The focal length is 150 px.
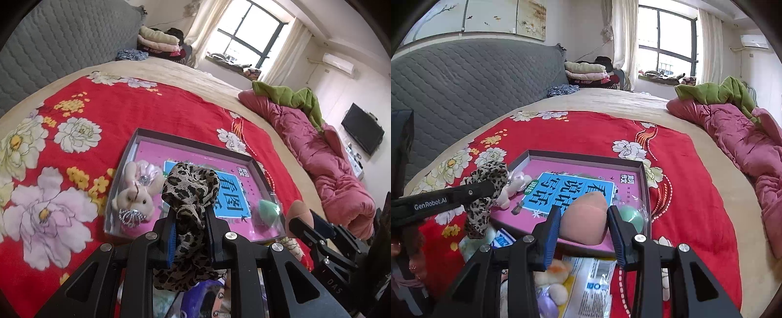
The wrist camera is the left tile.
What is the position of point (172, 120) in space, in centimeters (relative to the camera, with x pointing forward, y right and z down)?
(40.4, -5.6, -13.0)

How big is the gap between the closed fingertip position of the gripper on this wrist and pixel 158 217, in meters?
0.093

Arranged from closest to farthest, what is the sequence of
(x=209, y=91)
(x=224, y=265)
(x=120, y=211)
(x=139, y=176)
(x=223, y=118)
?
(x=224, y=265) < (x=120, y=211) < (x=139, y=176) < (x=223, y=118) < (x=209, y=91)

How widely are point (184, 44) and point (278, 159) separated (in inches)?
93.73

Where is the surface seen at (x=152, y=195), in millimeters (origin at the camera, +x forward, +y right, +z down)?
(200, -56, 38)

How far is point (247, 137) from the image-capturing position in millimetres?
532

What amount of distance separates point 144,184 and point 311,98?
1.290m

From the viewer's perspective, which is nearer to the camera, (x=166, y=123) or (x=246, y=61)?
(x=166, y=123)

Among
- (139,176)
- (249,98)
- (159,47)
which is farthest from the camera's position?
(159,47)

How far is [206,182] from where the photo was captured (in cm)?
12.3

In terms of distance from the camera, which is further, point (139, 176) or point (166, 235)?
point (139, 176)

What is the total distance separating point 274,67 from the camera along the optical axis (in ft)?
7.089

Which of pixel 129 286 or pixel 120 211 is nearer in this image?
pixel 129 286

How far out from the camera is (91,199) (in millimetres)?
179

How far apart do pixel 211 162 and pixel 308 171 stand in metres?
0.669

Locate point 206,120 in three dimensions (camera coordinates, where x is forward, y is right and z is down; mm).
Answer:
(483, 44, -158)

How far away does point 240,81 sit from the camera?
249.5cm

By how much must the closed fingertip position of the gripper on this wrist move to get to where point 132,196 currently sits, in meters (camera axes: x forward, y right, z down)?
(0.038, -0.072, 0.000)

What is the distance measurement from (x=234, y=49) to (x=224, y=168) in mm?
3601

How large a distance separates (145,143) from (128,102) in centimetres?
17.9

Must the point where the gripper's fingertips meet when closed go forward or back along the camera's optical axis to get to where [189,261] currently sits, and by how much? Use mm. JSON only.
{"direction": "back", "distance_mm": 35}

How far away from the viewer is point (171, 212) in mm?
103

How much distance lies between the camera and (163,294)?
0.113m

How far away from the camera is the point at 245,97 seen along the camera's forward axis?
3.234ft

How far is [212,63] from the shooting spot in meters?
2.261

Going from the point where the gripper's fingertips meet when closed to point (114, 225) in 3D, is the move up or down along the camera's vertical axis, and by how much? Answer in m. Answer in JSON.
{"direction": "down", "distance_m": 0.031}

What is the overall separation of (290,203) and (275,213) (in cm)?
17.4
